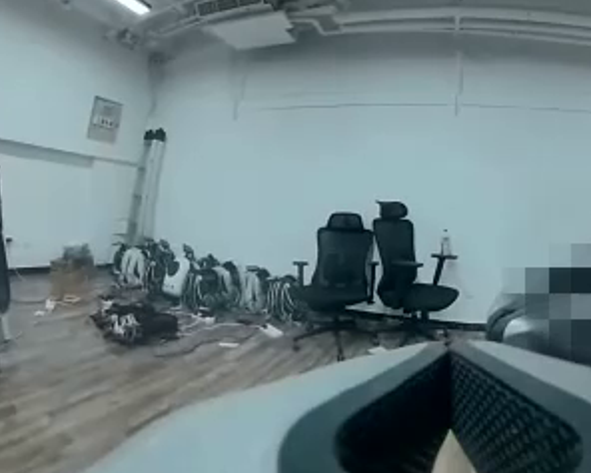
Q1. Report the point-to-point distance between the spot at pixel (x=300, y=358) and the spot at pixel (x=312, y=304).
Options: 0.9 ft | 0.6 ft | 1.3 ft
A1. 1.3 ft

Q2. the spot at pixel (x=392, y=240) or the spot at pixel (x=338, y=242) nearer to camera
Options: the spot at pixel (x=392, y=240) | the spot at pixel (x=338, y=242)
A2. the spot at pixel (x=392, y=240)

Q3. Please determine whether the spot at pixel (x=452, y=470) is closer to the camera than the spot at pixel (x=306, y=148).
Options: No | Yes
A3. Yes

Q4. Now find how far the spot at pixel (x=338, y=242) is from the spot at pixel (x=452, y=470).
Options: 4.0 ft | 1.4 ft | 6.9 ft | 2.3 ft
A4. 6.9 ft

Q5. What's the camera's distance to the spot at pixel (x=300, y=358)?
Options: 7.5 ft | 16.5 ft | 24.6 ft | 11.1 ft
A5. 7.5 ft

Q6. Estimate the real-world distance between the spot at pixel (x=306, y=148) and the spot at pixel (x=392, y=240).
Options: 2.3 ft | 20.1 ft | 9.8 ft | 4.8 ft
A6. 4.8 ft

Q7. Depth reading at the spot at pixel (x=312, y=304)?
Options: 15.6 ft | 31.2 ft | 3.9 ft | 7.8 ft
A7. 7.8 ft

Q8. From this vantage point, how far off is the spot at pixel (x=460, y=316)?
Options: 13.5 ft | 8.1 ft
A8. 8.1 ft

